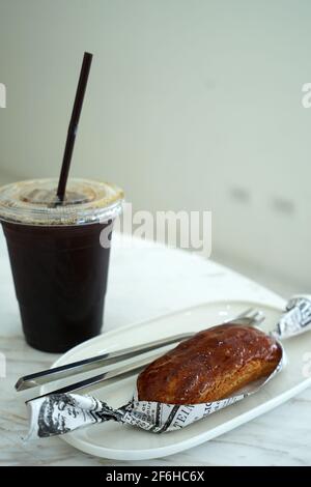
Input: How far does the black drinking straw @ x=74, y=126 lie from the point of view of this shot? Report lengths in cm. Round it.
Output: 67cm from the camera.
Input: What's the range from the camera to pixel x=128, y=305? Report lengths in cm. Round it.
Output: Roughly 79cm from the viewpoint.
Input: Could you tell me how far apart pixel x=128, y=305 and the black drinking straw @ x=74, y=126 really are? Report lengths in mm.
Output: That's roughly 199mm.
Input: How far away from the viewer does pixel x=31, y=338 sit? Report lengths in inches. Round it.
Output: It's roughly 28in from the lens.
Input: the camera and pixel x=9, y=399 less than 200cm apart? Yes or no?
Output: Yes.
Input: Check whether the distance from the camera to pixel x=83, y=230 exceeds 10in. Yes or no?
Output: Yes.
